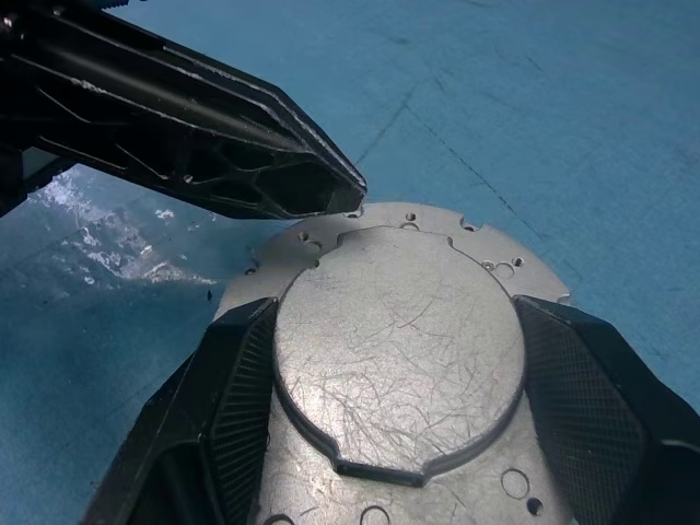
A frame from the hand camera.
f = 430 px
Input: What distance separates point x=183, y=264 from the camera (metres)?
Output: The camera is 0.143m from point x=183, y=264.
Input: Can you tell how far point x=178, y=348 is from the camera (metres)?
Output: It's about 0.127m away.
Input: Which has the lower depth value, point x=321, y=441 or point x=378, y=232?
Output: Pretty sure it's point x=321, y=441.
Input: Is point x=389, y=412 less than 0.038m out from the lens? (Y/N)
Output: N
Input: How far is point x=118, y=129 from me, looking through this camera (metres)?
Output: Approximately 0.079m.
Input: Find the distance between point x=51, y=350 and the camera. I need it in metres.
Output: 0.125m from the camera.
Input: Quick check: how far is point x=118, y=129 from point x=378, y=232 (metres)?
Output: Looks like 0.062m.
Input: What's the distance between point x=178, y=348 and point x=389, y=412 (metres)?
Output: Somewhere around 0.073m.
